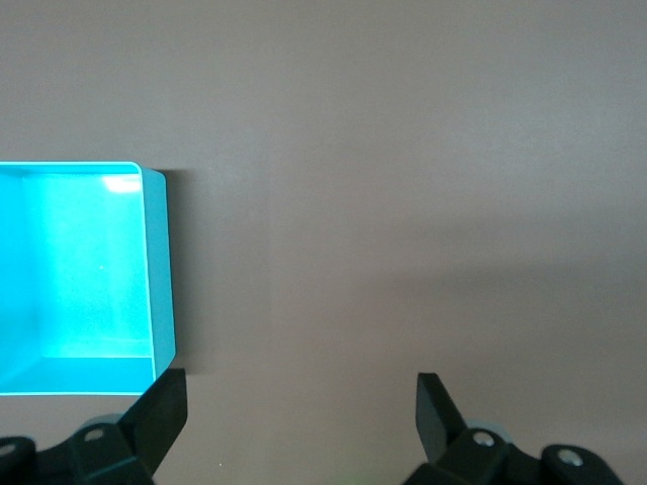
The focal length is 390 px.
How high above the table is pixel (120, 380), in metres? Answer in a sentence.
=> Its height is 0.062 m.
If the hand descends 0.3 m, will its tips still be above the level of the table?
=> Yes
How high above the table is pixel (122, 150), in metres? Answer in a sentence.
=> It's 0.000 m up.
